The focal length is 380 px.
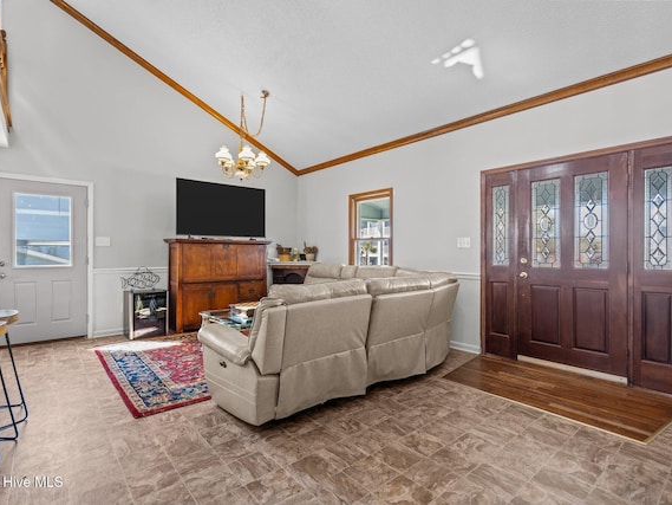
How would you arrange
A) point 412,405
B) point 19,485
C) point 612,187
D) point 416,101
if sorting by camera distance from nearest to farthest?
point 19,485 → point 412,405 → point 612,187 → point 416,101

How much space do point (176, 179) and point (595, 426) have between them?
5500 millimetres

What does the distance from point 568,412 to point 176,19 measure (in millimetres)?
5534

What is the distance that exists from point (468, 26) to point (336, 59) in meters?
1.48

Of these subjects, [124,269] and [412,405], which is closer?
[412,405]

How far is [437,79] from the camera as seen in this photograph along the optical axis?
13.4 feet

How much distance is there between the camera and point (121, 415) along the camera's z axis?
8.94 ft

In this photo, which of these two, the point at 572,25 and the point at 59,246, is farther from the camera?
the point at 59,246

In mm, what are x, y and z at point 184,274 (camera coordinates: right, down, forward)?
(-2093, 309, 5198)

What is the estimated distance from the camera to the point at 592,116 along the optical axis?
3588mm

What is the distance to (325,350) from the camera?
269 cm

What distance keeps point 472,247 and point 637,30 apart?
238 centimetres

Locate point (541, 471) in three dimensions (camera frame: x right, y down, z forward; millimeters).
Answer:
(1125, 1197, 2076)

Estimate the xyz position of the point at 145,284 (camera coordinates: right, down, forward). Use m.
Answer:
(-2.77, 0.46, 5.46)

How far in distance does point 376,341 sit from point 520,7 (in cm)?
294

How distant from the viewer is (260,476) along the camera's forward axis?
201 cm

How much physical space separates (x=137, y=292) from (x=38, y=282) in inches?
45.0

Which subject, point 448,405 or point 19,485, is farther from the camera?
point 448,405

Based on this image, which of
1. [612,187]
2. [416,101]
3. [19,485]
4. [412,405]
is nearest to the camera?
[19,485]

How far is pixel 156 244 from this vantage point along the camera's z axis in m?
5.55

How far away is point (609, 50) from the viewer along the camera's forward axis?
322cm

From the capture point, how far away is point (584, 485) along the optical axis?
196cm

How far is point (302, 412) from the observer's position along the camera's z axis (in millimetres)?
2772
